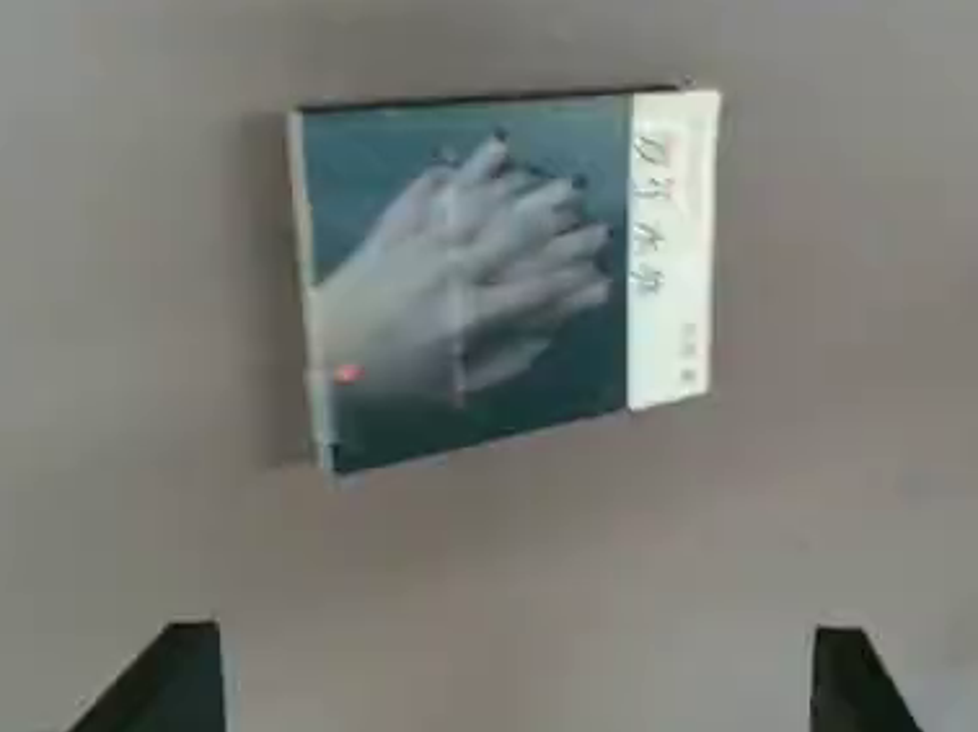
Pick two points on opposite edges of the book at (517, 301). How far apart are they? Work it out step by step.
True span ≈ 16.3 cm
Opposite edges: (502, 95), (527, 431)
Apparent span = sqrt((527 - 502)^2 + (431 - 95)^2) = 337 px
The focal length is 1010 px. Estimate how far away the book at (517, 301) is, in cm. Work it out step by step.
Distance = focal length * true span / apparent span = 1010 * 16.3 / 337 = 48.9 cm
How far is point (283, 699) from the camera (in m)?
0.515
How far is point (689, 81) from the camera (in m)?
0.506
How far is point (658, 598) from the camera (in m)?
0.601
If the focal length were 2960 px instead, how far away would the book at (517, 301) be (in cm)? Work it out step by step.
Distance = focal length * true span / apparent span = 2960 * 16.3 / 337 = 143.2 cm
